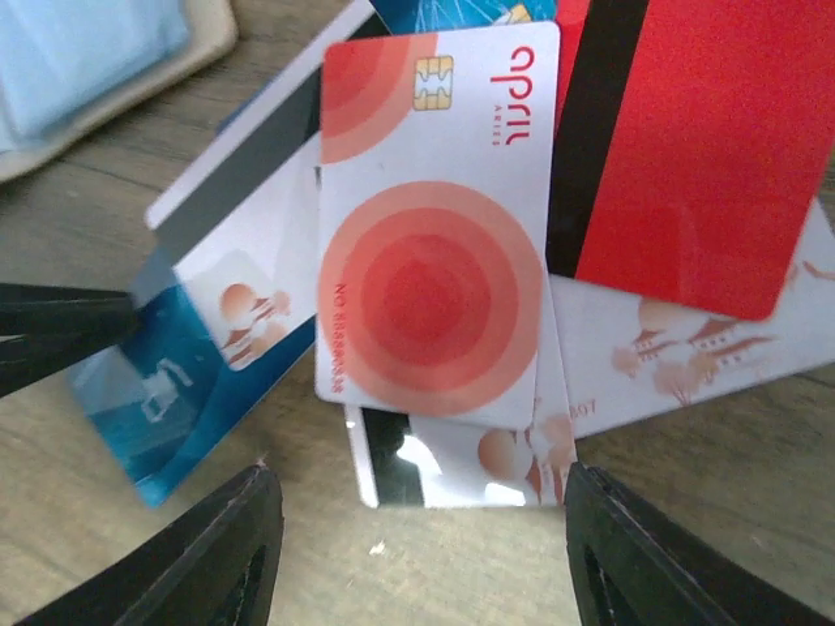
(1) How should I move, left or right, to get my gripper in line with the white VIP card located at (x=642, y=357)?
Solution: right
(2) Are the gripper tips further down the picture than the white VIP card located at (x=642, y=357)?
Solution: yes
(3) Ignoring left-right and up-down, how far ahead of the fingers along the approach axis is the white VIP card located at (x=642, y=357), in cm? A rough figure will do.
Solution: 2
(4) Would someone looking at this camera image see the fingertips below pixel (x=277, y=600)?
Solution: no
